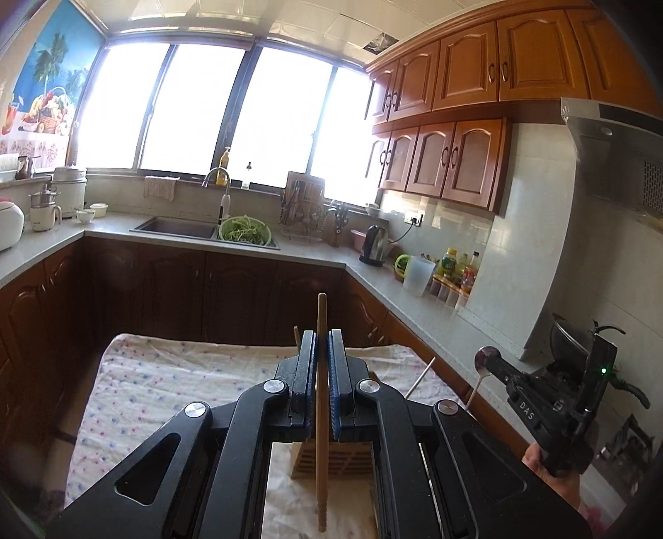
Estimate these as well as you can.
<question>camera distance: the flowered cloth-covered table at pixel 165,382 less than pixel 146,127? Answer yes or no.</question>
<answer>Yes.</answer>
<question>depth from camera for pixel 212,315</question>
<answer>Roughly 1.25 meters.</answer>
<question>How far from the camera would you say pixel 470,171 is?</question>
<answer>Roughly 0.93 meters.</answer>
